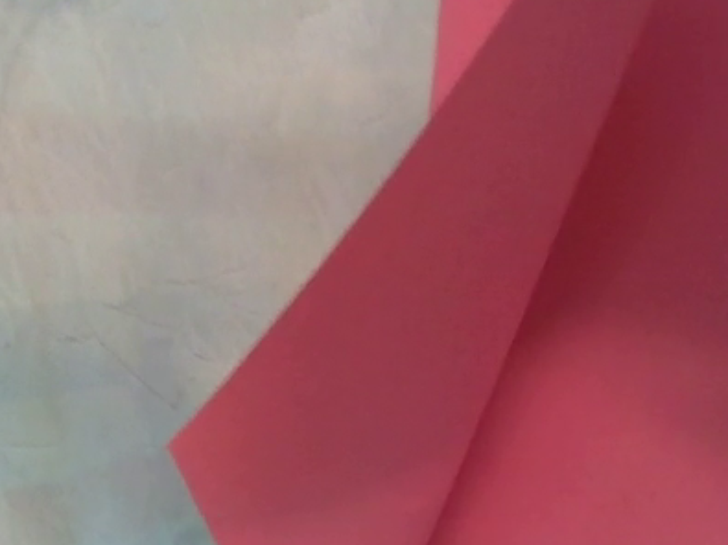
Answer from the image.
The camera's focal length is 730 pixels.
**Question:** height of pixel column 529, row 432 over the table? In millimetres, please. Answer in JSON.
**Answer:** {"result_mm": 0}

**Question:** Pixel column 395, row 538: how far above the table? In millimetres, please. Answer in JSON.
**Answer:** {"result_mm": 23}

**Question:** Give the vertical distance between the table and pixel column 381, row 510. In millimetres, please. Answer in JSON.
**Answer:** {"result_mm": 27}

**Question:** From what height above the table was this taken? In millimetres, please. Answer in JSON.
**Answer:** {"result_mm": 120}

